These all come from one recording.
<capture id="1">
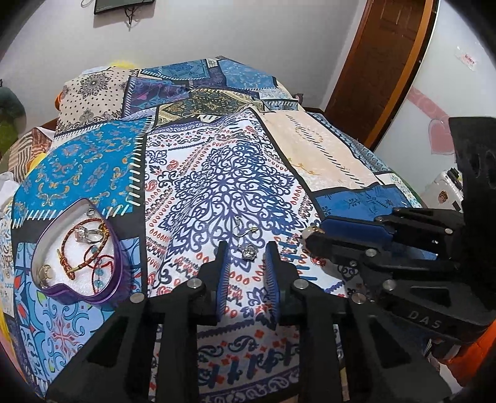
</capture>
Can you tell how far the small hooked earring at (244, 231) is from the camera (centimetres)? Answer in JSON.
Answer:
{"result_cm": 13.6}
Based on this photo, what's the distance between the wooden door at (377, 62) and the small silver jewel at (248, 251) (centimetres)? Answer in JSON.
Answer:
{"result_cm": 206.8}
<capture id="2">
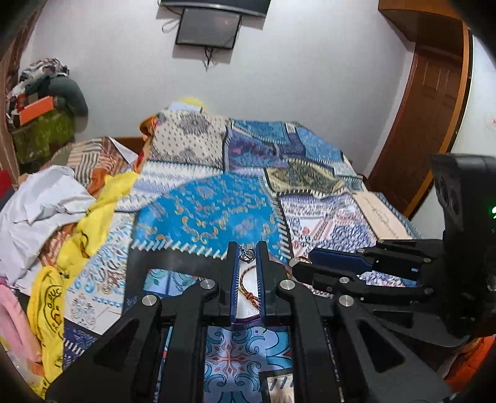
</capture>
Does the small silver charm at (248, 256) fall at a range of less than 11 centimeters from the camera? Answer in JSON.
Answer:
{"result": false}
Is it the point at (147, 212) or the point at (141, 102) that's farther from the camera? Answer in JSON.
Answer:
{"result": "point at (141, 102)"}
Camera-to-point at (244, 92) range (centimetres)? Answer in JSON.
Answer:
{"result_cm": 127.5}
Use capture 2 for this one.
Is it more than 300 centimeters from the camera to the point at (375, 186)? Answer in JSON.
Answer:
{"result": false}
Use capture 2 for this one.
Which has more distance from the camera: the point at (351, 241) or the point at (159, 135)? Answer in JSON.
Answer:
{"result": "point at (159, 135)"}
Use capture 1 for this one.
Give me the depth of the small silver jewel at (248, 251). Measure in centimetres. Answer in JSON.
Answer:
{"result_cm": 12.8}
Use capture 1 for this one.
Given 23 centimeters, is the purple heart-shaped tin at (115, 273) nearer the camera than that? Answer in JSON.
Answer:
{"result": true}
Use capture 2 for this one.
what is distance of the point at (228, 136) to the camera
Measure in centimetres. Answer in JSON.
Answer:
{"result_cm": 59.7}
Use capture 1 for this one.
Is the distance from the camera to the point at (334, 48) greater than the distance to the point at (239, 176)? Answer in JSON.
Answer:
{"result": true}
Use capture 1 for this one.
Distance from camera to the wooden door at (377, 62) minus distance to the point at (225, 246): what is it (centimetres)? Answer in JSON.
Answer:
{"result_cm": 101.0}
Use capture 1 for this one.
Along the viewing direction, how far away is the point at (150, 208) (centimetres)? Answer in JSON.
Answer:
{"result_cm": 17.8}
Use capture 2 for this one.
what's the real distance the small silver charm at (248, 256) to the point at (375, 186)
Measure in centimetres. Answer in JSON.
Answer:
{"result_cm": 230.9}
